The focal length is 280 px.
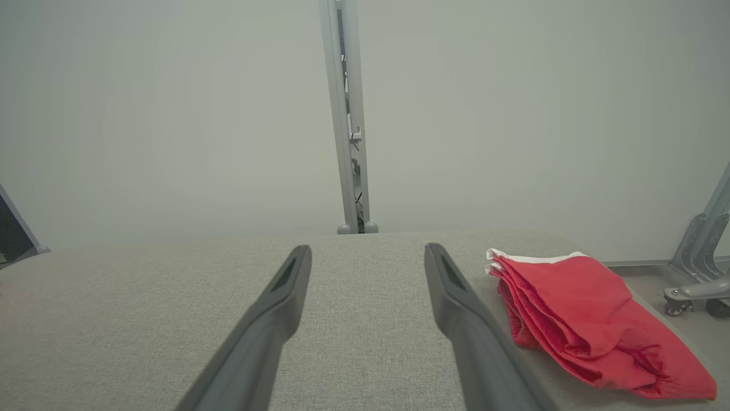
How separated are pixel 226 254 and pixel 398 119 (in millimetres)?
484

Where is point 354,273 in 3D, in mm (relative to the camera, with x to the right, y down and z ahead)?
(-13, 62, 383)

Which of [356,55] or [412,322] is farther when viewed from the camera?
[356,55]

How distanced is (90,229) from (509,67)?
1.21 metres

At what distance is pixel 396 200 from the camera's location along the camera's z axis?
30.59 inches

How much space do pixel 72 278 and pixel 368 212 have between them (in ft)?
2.01

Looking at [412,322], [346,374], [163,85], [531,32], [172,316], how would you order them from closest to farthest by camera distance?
1. [346,374]
2. [412,322]
3. [172,316]
4. [531,32]
5. [163,85]

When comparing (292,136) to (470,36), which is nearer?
(470,36)

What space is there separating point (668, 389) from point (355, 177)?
0.66 metres

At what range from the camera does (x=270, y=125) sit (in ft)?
2.25

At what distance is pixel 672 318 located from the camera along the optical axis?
71.1cm

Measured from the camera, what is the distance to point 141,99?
65.8 cm

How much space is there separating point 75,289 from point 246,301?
0.918 ft

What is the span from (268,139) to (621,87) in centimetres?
84.0

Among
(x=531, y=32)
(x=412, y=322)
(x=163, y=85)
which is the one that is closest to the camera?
(x=412, y=322)

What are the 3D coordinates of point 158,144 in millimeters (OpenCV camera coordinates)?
(-523, -210, 708)

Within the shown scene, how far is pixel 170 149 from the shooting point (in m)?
0.71

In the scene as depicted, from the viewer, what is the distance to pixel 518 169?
2.359 ft

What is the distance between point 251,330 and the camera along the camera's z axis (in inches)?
2.68

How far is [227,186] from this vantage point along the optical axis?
75.9 cm

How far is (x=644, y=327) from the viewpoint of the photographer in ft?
0.83

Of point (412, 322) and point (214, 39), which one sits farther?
point (214, 39)

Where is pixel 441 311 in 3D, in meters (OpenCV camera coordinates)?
(0.023, 0.026, 0.085)
